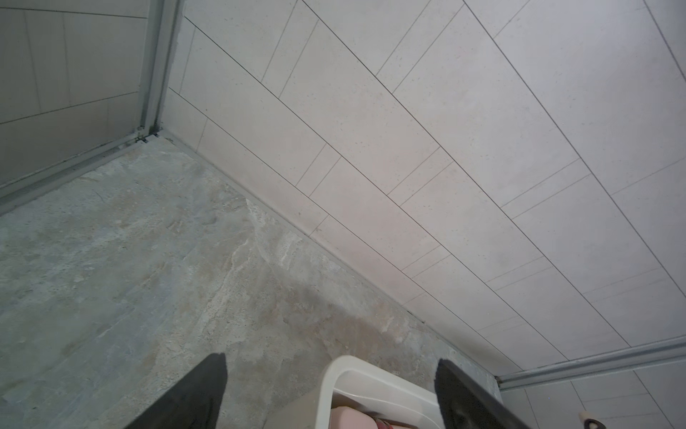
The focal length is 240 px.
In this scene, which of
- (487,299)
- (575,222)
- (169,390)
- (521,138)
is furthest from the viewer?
(487,299)

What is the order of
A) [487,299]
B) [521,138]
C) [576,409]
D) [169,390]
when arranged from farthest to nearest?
[576,409], [487,299], [521,138], [169,390]

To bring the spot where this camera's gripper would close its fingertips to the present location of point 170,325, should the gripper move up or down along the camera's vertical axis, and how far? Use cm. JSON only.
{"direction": "down", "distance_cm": 7.3}

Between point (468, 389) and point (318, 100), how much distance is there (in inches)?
16.82

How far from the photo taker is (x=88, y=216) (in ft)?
1.070

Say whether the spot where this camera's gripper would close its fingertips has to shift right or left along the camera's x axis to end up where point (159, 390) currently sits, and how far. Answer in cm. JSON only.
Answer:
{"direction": "left", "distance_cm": 20.1}

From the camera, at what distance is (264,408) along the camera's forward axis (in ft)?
1.081

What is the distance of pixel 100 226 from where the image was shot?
32.8 centimetres

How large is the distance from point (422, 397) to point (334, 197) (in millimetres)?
354

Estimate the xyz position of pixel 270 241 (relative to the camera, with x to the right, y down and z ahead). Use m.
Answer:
(-0.129, 0.032, 0.488)

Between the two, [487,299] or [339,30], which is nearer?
[339,30]

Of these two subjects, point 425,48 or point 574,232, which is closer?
point 425,48

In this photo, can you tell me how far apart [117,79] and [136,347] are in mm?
382

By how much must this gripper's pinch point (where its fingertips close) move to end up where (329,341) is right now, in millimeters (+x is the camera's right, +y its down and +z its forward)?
(-7, 153, 352)

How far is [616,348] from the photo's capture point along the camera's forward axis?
59.0 centimetres

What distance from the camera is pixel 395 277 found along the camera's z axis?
0.619 m

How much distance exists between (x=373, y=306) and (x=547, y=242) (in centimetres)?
38.0

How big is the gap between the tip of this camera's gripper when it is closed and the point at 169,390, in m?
0.054

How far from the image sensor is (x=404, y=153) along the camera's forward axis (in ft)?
1.431

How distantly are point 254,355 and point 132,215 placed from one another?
0.881ft

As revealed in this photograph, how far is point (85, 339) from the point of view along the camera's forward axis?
0.864ft

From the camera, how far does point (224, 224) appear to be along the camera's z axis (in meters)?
0.446

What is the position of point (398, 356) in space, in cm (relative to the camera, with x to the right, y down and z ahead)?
(14.5, 27.4, 53.4)

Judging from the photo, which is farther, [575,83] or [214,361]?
[575,83]

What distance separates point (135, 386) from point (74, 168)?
315mm

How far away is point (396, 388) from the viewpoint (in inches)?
10.98

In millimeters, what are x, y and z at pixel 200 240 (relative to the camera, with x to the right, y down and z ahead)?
(-223, 24, 402)
